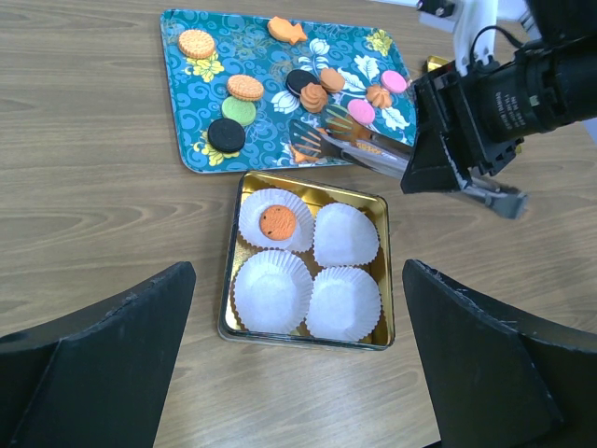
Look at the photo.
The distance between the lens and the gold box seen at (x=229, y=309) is 14 inches.
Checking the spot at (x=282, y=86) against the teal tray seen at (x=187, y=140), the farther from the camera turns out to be the spot at (x=282, y=86).
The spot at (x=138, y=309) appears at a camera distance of 4 inches.
